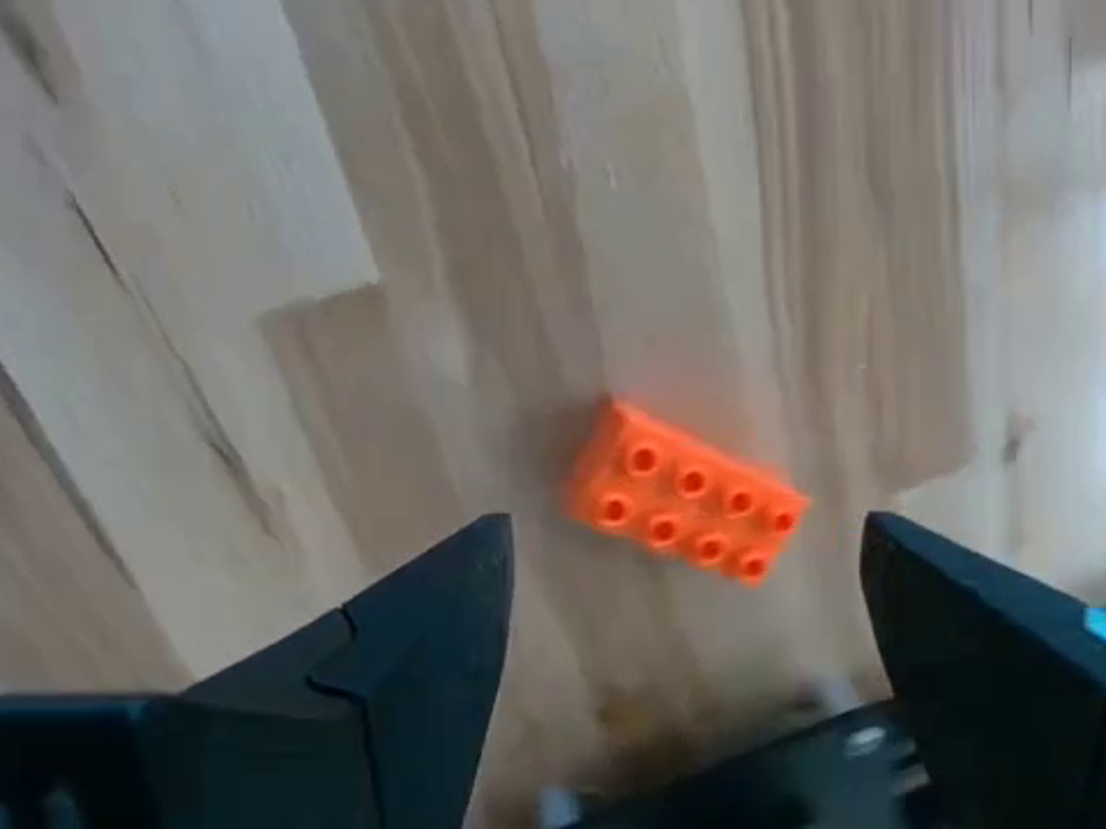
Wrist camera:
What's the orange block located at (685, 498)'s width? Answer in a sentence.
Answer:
Edge to edge, the orange block located at (685, 498) spans 33 millimeters.
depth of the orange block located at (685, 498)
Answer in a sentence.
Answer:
From the look of it, the orange block located at (685, 498) is 209 millimeters from the camera.
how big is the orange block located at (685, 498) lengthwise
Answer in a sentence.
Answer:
From one end to the other, the orange block located at (685, 498) is roughly 66 millimeters.
